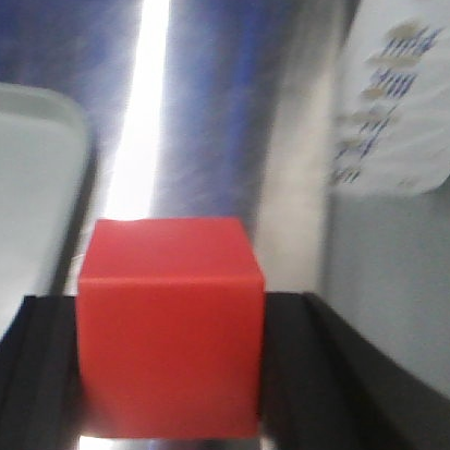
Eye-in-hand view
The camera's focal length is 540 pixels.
Query: Please work out how wide the red block is.
Result: ~3.5 cm.
Query: Please report the distance between the lens and the white printed sheet.
Result: ~78.7 cm.
Query: Give me the range from the camera to the red block.
Result: ~10.0 cm.
